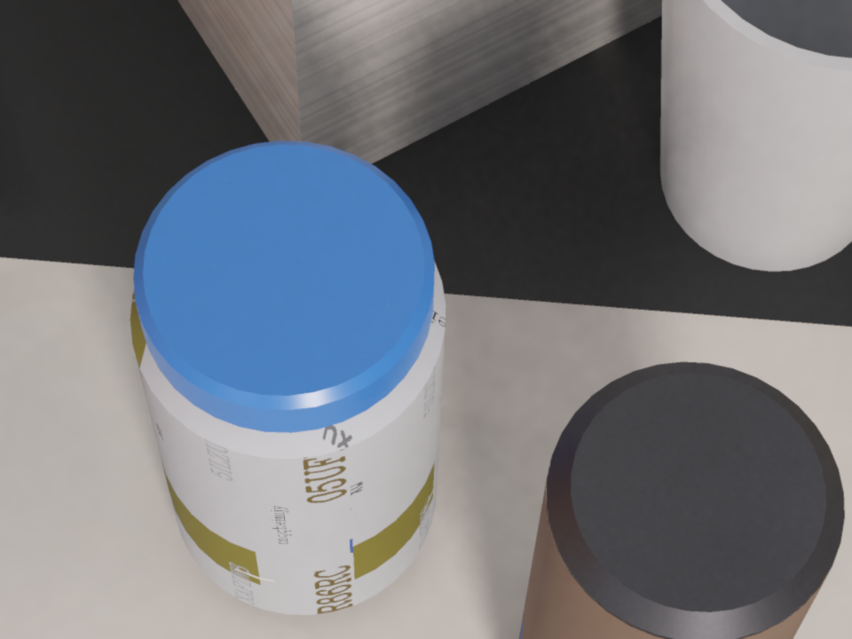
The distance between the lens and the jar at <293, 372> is 16.2 in.
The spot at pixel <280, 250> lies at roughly 16.6 in from the camera.
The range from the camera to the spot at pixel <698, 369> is 15.8 in.
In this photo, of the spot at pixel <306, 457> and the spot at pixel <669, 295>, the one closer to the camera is the spot at pixel <306, 457>.
